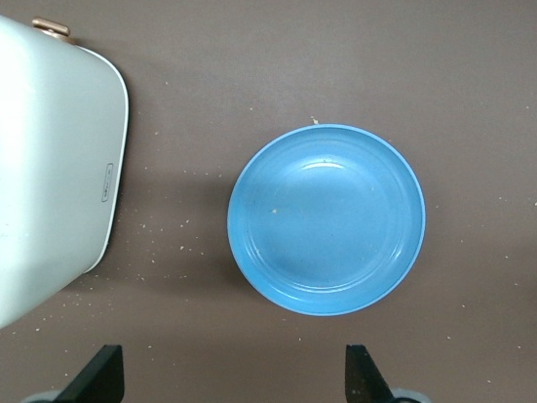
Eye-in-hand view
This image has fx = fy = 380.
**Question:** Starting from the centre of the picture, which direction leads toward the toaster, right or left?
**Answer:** left

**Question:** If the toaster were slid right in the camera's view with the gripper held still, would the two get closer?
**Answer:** yes

